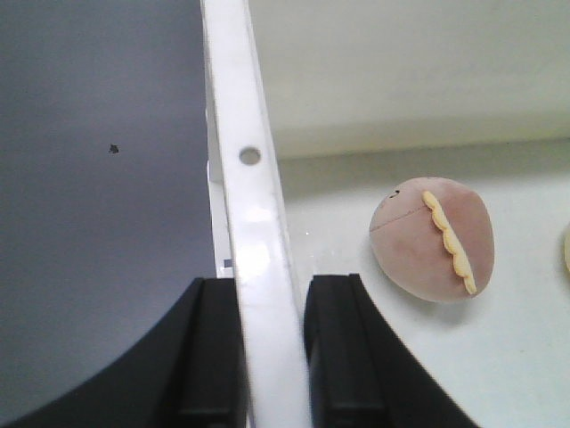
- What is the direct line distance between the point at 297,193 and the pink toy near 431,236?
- About 0.12 metres
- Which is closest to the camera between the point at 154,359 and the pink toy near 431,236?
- The point at 154,359
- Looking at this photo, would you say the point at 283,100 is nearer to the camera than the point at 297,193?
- Yes
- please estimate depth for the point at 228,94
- About 0.12 metres
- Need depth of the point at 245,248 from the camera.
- About 0.10 metres
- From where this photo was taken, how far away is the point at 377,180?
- About 0.38 metres
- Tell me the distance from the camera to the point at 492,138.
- About 0.40 metres
